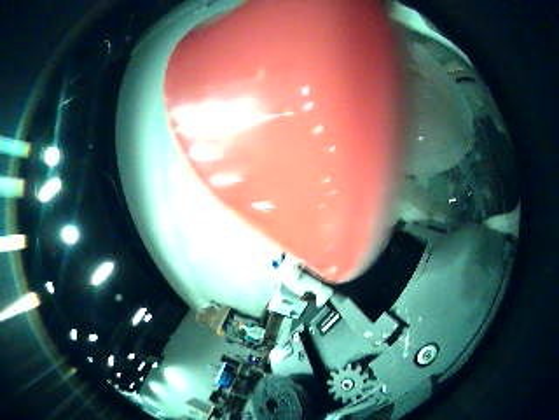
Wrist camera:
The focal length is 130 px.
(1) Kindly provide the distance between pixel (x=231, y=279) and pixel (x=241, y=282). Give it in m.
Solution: 0.14 metres
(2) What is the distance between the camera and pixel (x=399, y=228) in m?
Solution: 0.23 metres
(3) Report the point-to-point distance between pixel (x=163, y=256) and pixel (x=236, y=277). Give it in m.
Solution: 1.95 metres
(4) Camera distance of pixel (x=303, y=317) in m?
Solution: 0.56 metres
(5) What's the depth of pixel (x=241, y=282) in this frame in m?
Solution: 1.31 metres
